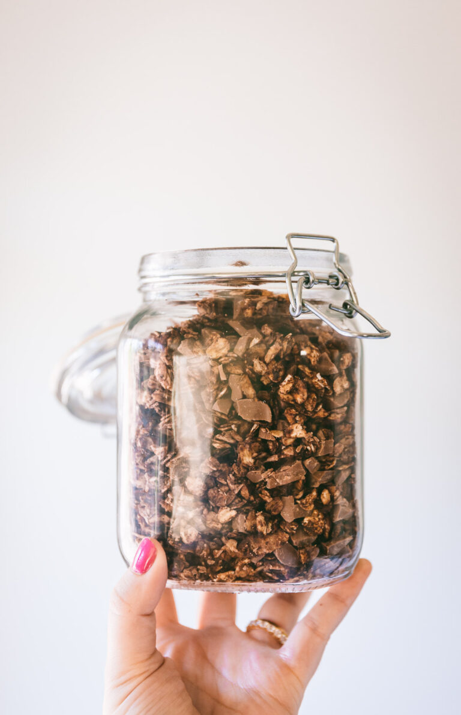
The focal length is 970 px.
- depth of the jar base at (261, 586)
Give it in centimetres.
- The camera is 42.2 centimetres from the jar base at (261, 586).
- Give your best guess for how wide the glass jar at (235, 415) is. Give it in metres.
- Probably around 0.122 metres.
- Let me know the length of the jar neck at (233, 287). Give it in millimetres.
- Roughly 97 millimetres.
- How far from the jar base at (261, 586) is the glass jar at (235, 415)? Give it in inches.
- I get 3.0 inches.
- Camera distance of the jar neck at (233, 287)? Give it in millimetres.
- It's roughly 438 millimetres from the lens.
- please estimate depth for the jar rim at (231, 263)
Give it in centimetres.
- That's 43.6 centimetres.
